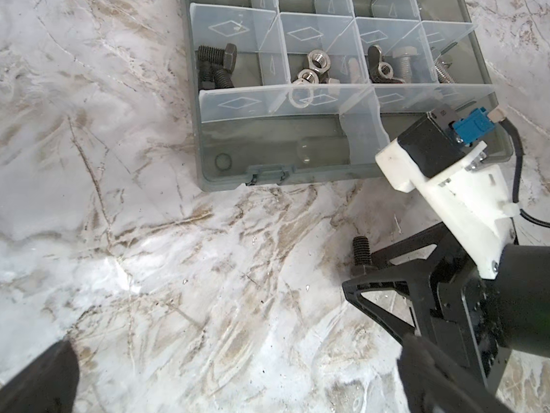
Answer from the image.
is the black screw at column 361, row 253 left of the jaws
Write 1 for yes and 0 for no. 0
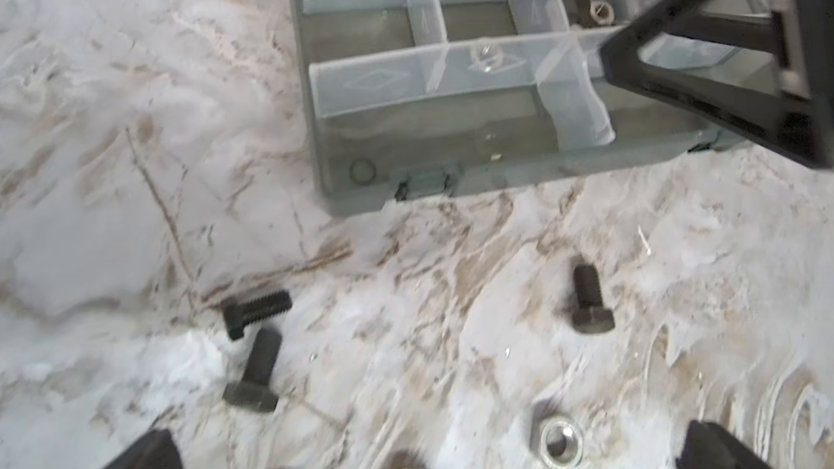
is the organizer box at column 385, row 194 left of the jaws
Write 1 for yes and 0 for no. 1
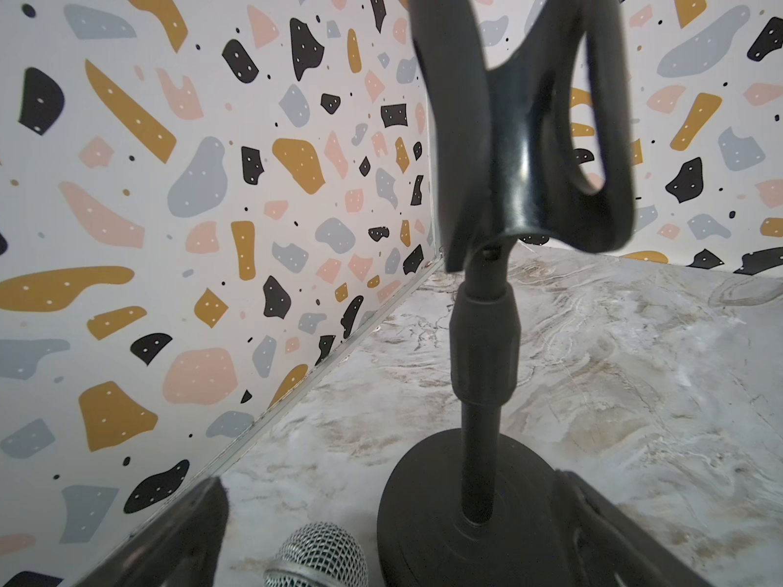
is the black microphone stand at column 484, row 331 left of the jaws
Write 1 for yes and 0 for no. 0
